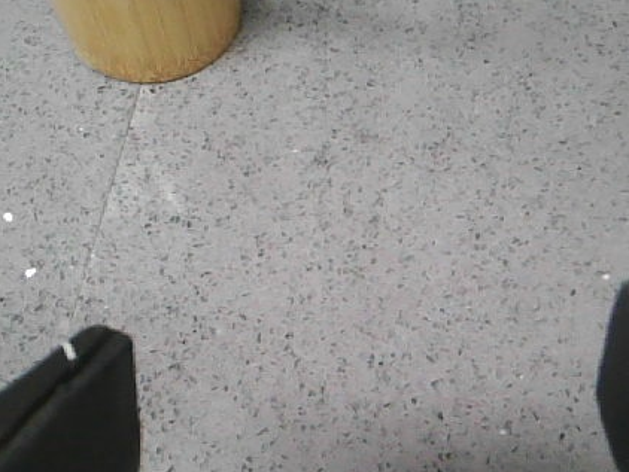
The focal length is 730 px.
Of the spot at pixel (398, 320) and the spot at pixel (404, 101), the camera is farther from the spot at pixel (404, 101).
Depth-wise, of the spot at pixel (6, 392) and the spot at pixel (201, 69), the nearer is the spot at pixel (6, 392).
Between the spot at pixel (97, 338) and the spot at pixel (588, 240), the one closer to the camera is the spot at pixel (97, 338).
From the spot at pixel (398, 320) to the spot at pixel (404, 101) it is 101 mm.
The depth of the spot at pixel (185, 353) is 274 mm.
